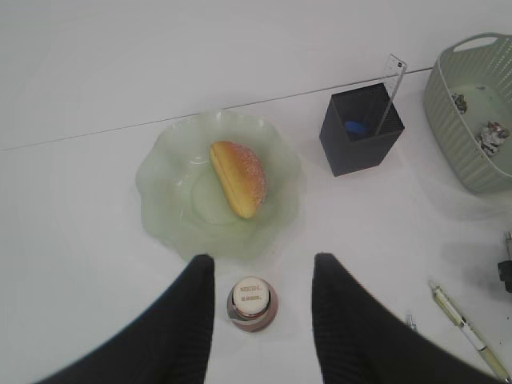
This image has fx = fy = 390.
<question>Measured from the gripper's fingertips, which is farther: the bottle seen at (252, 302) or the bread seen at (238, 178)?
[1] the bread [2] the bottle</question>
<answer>[1] the bread</answer>
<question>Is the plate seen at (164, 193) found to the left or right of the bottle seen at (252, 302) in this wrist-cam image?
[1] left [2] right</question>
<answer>[1] left</answer>
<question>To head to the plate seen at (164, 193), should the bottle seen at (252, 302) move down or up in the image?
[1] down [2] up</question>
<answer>[2] up</answer>
